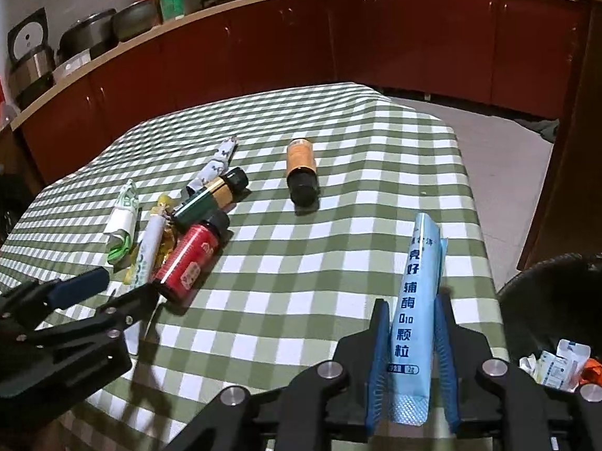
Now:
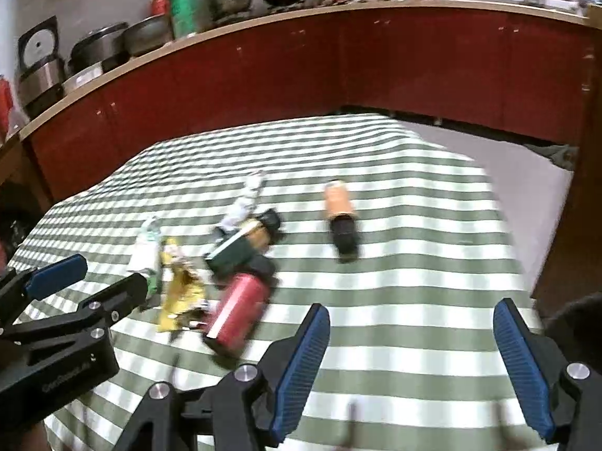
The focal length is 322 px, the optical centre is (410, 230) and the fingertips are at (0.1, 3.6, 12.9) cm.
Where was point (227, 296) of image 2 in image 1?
[181, 247]
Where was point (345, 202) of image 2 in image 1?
[308, 158]
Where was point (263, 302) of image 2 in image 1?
[216, 253]
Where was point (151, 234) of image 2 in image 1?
[127, 199]
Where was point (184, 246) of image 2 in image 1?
[158, 210]
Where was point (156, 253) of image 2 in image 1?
[131, 218]
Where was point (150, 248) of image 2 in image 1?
[125, 212]
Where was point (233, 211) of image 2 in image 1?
[203, 173]
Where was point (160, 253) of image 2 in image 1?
[136, 218]
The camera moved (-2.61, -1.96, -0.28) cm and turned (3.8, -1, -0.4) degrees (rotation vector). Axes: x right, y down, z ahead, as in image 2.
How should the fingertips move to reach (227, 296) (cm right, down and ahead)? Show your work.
In image 1: (181, 247)
Lens distortion: too large to triangulate
Estimated depth: about 17.1 cm
Right of the camera: about -11.2 cm
Down from the camera: about 4.0 cm
From the fingertips = (right, down, depth) - fingertips = (-11.2, 4.0, 17.1) - (0.1, 3.6, 12.9) = (-11.3, 0.4, 4.2) cm
Between the fingers? no
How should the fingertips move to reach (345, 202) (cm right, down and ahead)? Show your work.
In image 1: (308, 158)
Lens distortion: too large to triangulate
Estimated depth: about 24.1 cm
Right of the camera = (x - centre x) * depth / focal length = (345 - 410) * 24.1 / 322 = -4.9 cm
Down from the camera = (y - centre y) * depth / focal length = (202 - 230) * 24.1 / 322 = -2.1 cm
From the fingertips = (right, down, depth) - fingertips = (-4.9, -2.1, 24.1) - (0.1, 3.6, 12.9) = (-5.0, -5.7, 11.2) cm
Between the fingers? no
